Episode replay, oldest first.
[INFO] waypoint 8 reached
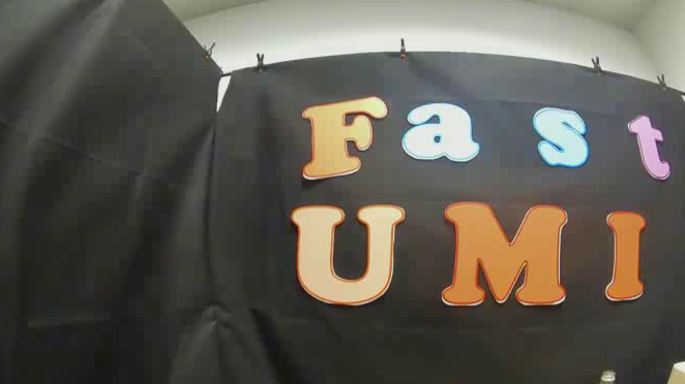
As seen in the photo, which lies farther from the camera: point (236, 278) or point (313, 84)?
point (313, 84)

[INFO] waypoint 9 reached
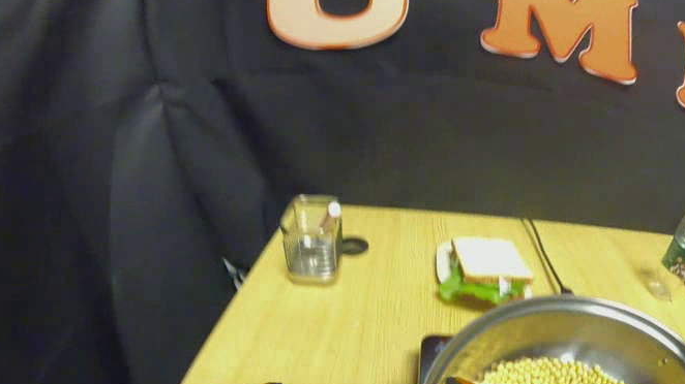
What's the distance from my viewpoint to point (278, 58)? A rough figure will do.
58 cm

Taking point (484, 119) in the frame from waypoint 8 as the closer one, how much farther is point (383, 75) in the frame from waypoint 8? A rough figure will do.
15 cm

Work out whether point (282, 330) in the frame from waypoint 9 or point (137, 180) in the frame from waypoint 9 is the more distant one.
point (137, 180) in the frame from waypoint 9

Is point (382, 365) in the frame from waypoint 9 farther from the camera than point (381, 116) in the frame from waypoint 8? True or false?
false

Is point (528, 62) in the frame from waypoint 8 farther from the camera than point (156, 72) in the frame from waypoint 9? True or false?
true

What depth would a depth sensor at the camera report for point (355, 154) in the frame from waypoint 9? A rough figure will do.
64 cm

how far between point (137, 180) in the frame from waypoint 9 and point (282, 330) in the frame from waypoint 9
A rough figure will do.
55 cm

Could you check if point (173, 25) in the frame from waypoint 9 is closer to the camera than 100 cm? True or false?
true

